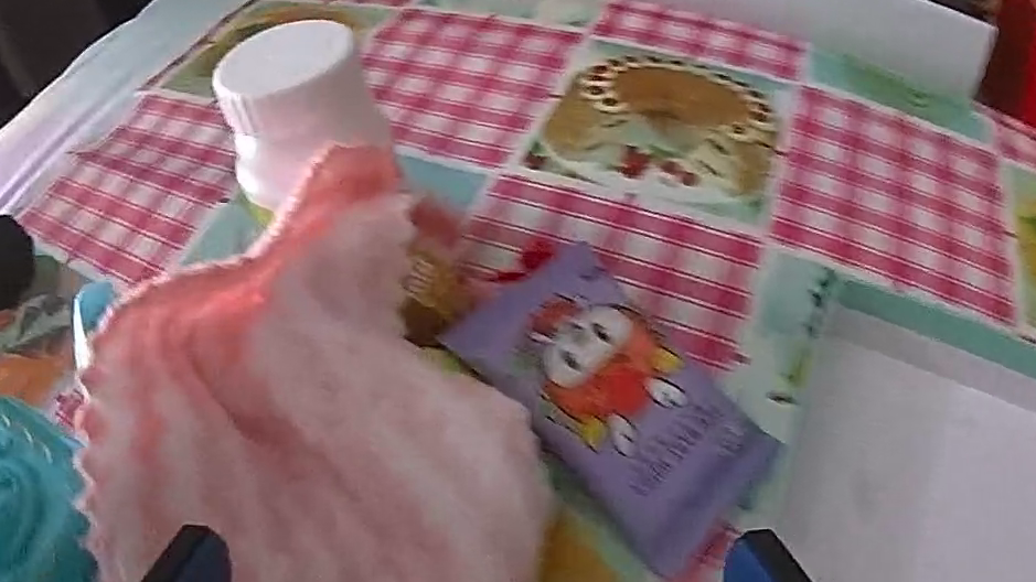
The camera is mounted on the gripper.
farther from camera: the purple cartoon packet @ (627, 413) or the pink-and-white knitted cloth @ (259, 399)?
the purple cartoon packet
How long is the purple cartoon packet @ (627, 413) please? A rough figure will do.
105 mm
